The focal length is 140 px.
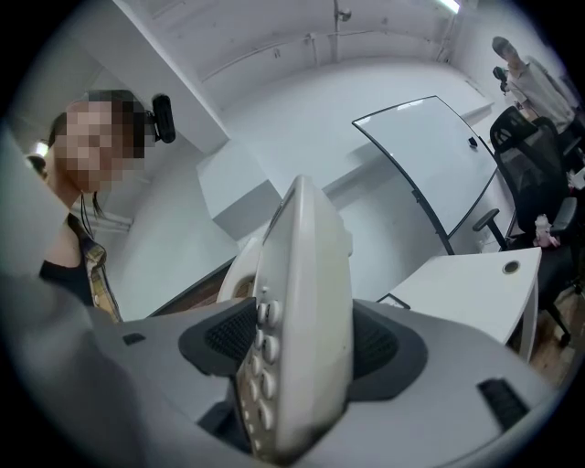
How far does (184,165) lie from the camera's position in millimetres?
1017

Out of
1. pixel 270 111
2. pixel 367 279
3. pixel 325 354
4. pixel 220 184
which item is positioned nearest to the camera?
pixel 325 354

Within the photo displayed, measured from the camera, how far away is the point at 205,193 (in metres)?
0.687

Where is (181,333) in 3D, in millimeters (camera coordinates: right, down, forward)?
(-43, 38, 36)

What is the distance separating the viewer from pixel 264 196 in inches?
27.34

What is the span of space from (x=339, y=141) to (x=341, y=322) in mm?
1025

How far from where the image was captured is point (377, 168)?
866mm

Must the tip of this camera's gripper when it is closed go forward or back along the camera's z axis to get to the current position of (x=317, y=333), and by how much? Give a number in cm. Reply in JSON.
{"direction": "back", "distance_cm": 5.1}

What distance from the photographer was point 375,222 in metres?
0.827

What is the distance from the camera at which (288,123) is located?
0.897 meters

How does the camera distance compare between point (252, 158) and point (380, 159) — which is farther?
point (380, 159)

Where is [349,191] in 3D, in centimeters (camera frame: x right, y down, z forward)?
(36.9, -27.3, 87.9)

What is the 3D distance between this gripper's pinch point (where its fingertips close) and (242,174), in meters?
0.718

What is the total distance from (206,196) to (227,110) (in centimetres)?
112.2

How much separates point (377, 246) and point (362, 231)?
0.457 ft

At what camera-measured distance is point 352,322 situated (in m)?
0.070

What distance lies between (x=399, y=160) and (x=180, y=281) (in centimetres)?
162.4

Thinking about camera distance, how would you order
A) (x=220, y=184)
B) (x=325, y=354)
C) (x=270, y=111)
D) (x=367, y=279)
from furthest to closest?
(x=270, y=111)
(x=367, y=279)
(x=220, y=184)
(x=325, y=354)

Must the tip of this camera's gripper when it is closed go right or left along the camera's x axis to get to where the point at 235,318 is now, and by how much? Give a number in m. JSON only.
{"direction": "left", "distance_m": 0.026}

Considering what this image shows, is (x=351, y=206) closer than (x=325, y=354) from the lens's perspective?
No

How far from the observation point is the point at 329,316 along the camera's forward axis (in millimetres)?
63

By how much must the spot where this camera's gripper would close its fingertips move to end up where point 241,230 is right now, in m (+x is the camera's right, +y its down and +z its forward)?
(-0.295, -0.059, 0.649)

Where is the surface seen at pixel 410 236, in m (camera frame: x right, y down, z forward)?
(0.781, 0.030, 0.773)

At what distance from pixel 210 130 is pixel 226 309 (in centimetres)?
100.4

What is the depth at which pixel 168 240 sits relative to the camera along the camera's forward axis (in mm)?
909

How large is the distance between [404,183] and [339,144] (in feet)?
1.799
